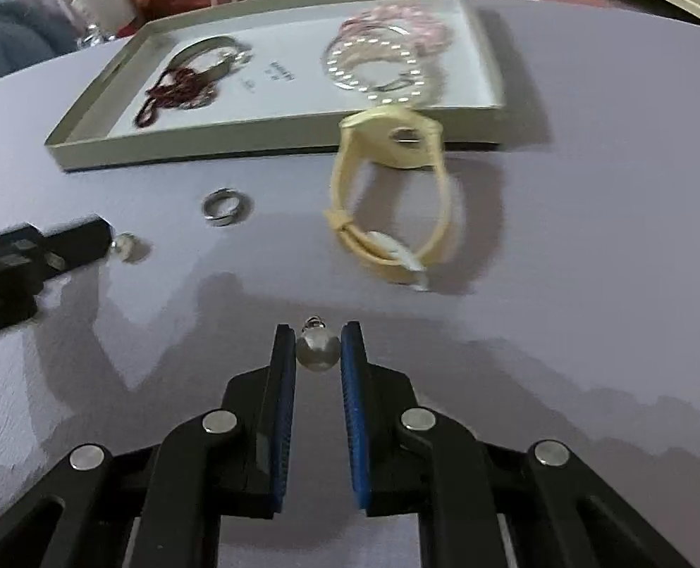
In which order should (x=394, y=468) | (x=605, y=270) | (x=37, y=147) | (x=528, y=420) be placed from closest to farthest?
1. (x=394, y=468)
2. (x=528, y=420)
3. (x=605, y=270)
4. (x=37, y=147)

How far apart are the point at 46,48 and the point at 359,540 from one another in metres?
1.30

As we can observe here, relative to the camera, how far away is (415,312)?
0.563 ft

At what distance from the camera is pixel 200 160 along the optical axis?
0.24 m

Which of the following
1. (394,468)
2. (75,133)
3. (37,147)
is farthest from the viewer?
(37,147)

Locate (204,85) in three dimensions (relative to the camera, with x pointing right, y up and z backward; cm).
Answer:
(-10.6, 14.4, -28.1)

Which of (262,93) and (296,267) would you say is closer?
(296,267)

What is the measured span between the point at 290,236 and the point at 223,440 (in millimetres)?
138

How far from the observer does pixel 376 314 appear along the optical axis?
0.568 ft

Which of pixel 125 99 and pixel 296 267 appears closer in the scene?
pixel 296 267

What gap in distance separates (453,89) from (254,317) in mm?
180

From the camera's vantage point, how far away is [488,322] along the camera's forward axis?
165 mm

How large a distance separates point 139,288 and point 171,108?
153 millimetres

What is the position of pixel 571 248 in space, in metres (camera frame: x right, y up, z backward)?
(0.099, 0.013, -0.176)

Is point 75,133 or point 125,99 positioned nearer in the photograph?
point 75,133

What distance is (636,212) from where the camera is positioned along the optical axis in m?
0.18

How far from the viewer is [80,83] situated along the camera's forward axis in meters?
0.34

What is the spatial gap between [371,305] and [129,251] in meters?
0.13

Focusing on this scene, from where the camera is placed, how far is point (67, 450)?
152 mm

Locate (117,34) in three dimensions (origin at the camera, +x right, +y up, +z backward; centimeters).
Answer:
(-39.5, 41.7, -57.2)

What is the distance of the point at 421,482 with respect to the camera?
69mm

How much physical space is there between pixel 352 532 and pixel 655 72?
34.6cm

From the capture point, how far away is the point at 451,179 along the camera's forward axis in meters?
0.21
